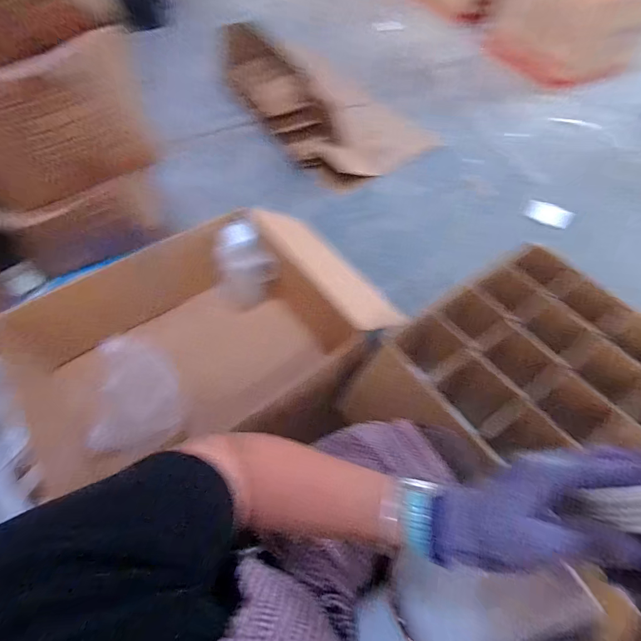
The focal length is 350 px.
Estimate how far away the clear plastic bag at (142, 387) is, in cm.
94.5
